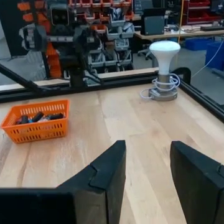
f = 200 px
Tell the distance of the fingers tips to the tray at (38, 129). -> approximately 42.5 cm
